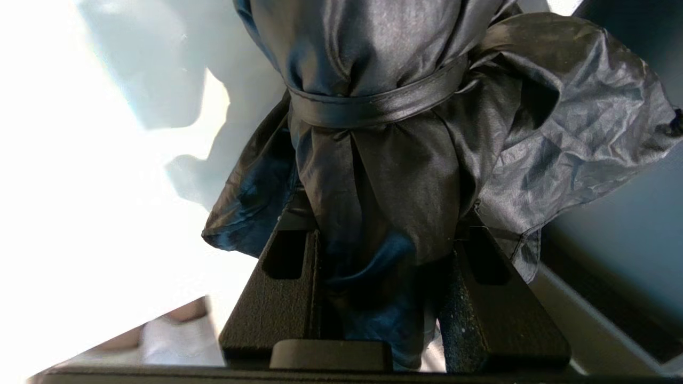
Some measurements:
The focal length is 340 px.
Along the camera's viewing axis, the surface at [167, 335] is 81 centimeters out.
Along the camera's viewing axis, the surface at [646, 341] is 36 centimeters out.
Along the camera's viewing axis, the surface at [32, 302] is 30 centimeters out.
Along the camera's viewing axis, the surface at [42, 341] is 30 centimeters out.
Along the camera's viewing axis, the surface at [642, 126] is 13 centimeters out.
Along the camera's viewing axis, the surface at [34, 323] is 30 centimeters out.
